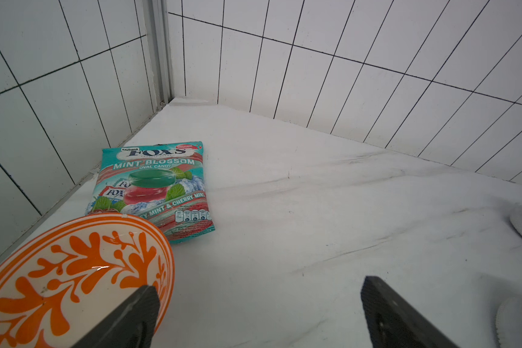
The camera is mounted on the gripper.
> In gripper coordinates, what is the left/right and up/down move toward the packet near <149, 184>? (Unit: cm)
left 11.4 and down 2.7
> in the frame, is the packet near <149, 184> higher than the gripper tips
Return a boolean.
True
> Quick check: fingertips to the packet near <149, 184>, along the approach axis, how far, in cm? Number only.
14.5
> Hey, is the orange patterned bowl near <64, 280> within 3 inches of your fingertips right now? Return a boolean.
False
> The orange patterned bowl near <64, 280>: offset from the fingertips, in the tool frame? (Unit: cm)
left 14.0, down 4.9 and forward 4.3
